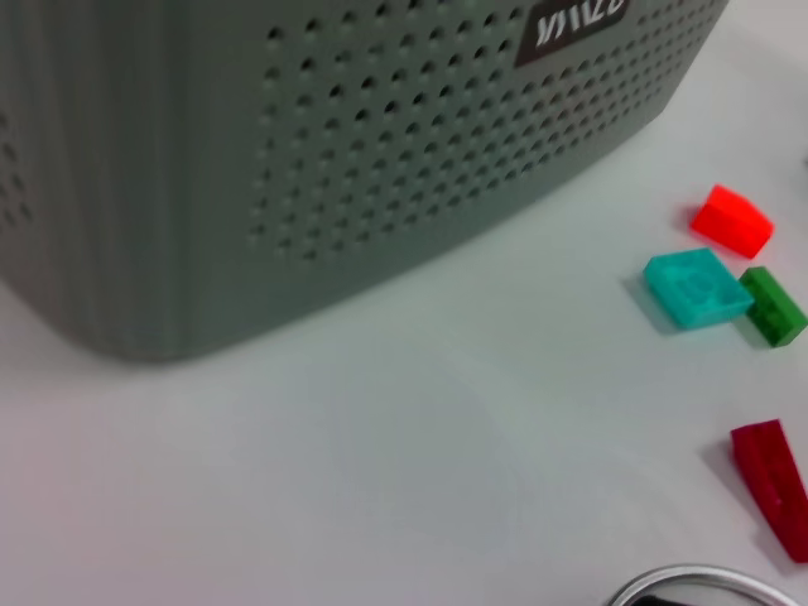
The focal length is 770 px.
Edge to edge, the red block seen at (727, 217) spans 3.1 cm.
